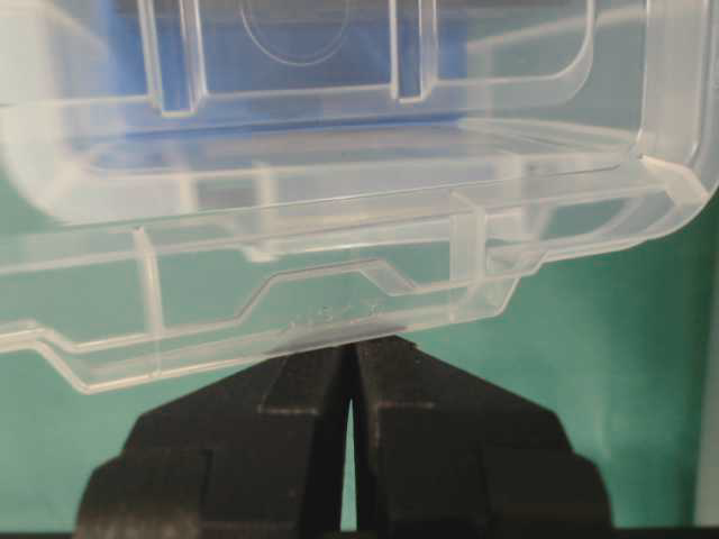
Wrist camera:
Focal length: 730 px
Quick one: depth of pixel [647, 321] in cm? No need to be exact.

41 centimetres.

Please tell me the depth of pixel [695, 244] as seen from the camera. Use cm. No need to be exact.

41 centimetres.

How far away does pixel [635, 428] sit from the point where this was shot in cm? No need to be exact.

42 centimetres.

